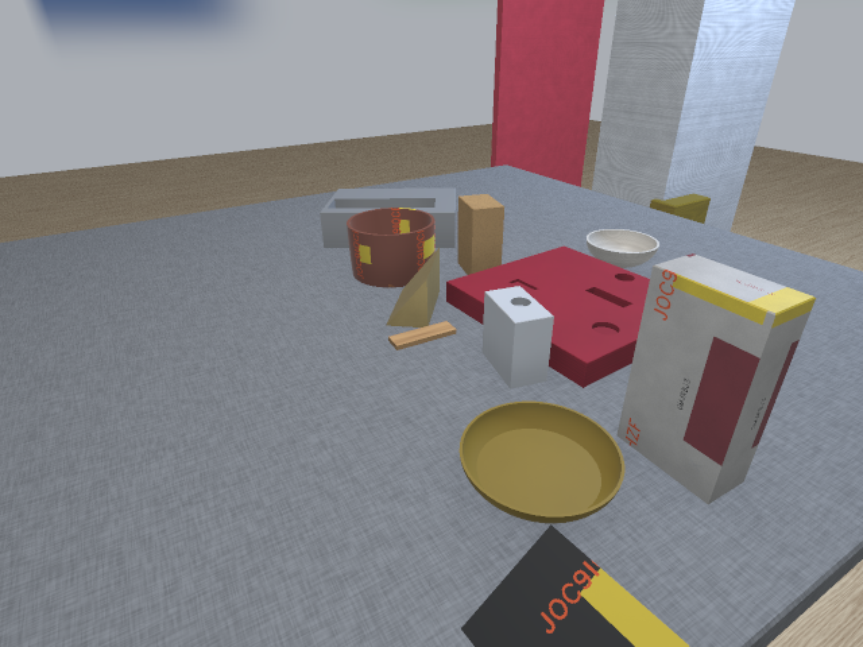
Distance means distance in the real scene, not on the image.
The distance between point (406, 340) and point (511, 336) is 0.127 m.
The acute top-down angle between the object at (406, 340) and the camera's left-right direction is 28°.
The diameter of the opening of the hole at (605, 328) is 0.025 m.
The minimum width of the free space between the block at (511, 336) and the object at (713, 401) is 0.084 m.
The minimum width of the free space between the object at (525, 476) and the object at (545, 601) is 0.014 m.
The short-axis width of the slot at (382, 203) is 0.050 m.
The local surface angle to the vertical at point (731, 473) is 0°.
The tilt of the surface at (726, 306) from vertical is 0°.
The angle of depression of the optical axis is 29°.
